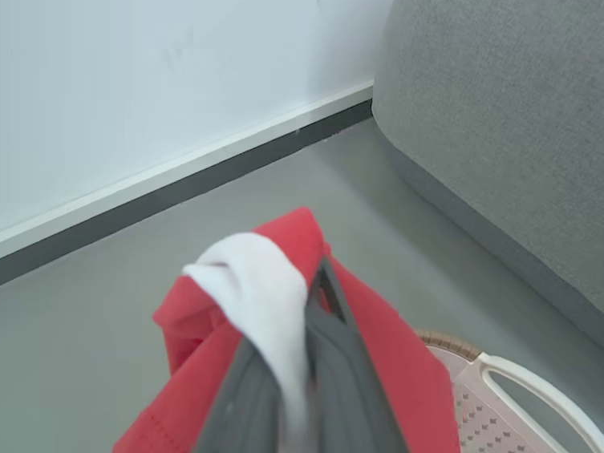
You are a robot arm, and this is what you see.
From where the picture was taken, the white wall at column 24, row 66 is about 13.6 inches away.
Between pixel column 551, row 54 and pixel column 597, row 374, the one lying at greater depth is pixel column 597, row 374.
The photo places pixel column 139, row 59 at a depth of 15.9 inches.
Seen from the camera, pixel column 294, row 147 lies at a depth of 23.7 inches.
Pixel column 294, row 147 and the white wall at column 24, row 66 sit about 13.9 inches from each other.
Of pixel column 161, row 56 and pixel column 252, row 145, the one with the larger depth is pixel column 252, row 145.
